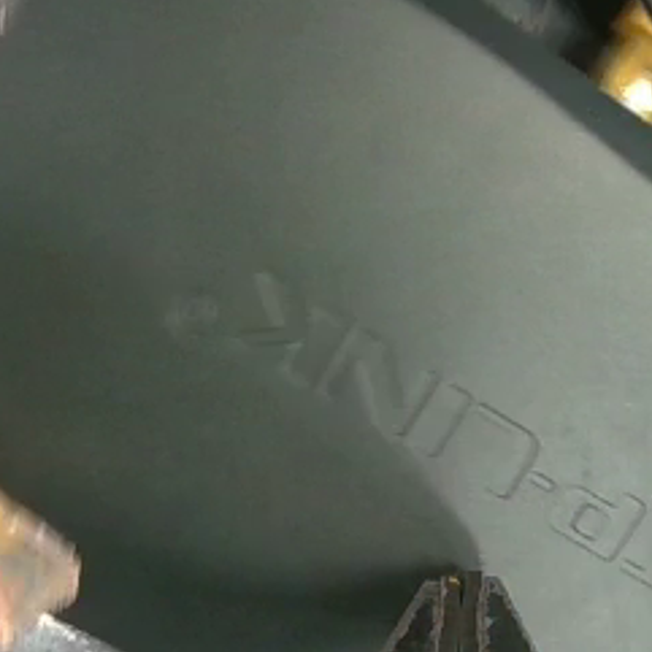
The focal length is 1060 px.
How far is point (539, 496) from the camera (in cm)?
15.2
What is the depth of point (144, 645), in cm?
14.4
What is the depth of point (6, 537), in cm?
13.2
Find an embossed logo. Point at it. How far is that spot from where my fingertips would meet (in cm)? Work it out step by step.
Where the fingertips would meet: at (460, 605), depth ≈ 14.9 cm
Embossed logo: at (315, 347), depth ≈ 14.0 cm
Forward = object depth − fingertip depth = 14.0 − 14.9 = -0.9 cm
Right of the fingertips ≈ -1.9 cm
Down from the fingertips ≈ -3.5 cm
Straight-line distance = √(forward² + right² + down²) = √((-0.9)² + (-1.9)² + (-3.5)²) = 4.1 cm
